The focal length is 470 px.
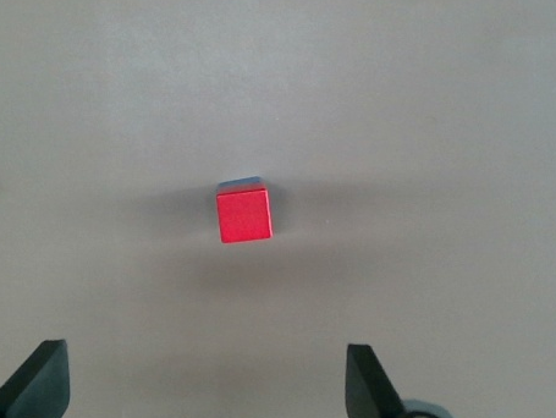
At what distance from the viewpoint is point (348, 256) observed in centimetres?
57.6

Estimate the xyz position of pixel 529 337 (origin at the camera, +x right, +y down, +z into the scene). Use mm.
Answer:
(310, 159, 615)

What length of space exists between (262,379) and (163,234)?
220 millimetres

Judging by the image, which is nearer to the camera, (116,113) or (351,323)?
(116,113)

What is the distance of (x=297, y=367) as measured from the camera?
600 mm

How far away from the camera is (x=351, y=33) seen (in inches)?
20.60

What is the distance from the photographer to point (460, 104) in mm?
549

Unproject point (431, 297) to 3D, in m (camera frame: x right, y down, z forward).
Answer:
(0.185, 0.107, 0.595)

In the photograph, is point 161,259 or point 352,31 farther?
point 161,259

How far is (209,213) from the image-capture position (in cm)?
55.2

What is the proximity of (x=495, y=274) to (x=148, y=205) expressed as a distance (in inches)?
16.70

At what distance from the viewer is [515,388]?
628 millimetres

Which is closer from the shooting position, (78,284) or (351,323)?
(78,284)

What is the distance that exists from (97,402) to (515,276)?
0.538 m

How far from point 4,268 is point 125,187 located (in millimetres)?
179

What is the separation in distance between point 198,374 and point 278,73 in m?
0.376

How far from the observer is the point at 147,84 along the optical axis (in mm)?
516

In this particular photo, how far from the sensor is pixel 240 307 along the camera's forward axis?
578 millimetres

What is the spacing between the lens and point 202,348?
585mm

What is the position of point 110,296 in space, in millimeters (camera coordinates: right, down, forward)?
(-202, 105, 563)

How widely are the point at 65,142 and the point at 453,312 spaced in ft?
1.660
